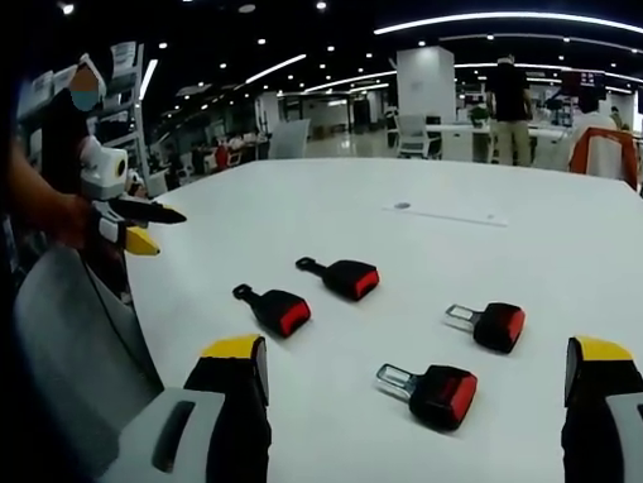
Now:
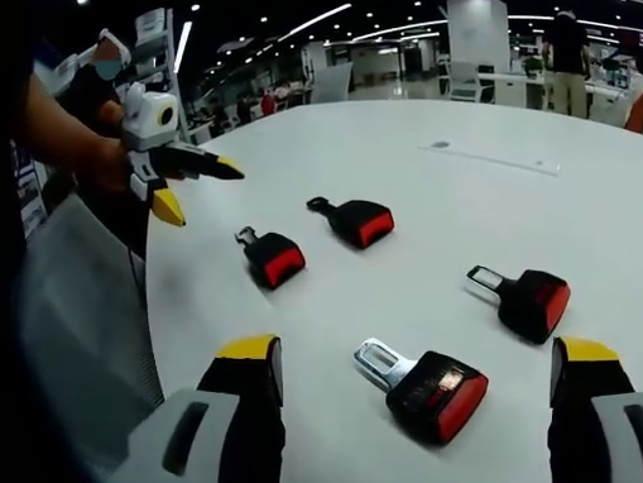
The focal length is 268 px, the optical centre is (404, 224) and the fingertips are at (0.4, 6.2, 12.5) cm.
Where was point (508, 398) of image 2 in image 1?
[492, 391]
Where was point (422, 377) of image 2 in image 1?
[432, 380]
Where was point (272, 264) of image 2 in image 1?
[285, 317]
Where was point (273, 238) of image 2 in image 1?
[278, 294]
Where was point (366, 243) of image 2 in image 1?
[360, 295]
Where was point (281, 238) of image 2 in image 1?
[286, 294]
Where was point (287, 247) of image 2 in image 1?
[295, 302]
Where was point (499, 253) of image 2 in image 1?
[466, 294]
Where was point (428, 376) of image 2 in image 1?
[436, 378]
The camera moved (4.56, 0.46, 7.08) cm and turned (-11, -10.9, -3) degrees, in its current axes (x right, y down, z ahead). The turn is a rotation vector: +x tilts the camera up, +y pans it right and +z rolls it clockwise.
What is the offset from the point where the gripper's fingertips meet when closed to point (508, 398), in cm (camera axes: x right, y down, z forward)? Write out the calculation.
In image 1: (492, 391)
Lens distortion: too large to triangulate
Depth ≈ 14.1 cm
Right of the camera ≈ 6.9 cm
Down from the camera ≈ 11.6 cm
From the fingertips = (right, down, depth) − fingertips = (6.9, 11.6, 14.1) − (0.4, 6.2, 12.5) = (6.5, 5.4, 1.6) cm
Between the fingers? no
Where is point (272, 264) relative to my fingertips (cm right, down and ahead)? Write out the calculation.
In image 1: (285, 317)
Lens distortion: large, but it mostly cancels out here
With the camera's turn undone = (285, 317) rotated by (11, 10.9, 3) degrees = (343, 254)
Shift in x = 343 − 272 = 71 px
Pixels from centre = 343 − 404 = -61 px
Depth = (focal length × move right − pixels from centre × move ahead) ÷ shift = (268 × 4.56 − (-61) × 7.08) ÷ 71 = (1222.08 − (-431.88)) ÷ 71 = 1653.96 ÷ 71 = 23.3 cm
Right of the camera ≈ -12.8 cm
Down from the camera ≈ 3.8 cm
From the fingertips = (right, down, depth) − fingertips = (-12.8, 3.8, 23.3) − (0.4, 6.2, 12.5) = (-13.2, -2.4, 10.8) cm
Between the fingers? no
